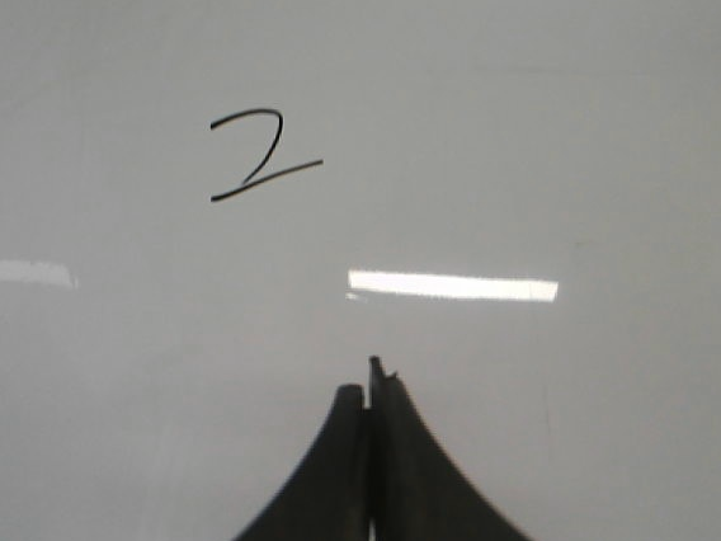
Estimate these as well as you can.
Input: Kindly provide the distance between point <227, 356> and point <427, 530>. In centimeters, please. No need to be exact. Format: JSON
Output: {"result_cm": 30}
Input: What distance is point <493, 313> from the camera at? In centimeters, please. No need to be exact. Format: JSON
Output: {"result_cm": 35}
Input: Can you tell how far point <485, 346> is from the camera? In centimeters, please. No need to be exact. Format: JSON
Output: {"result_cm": 35}
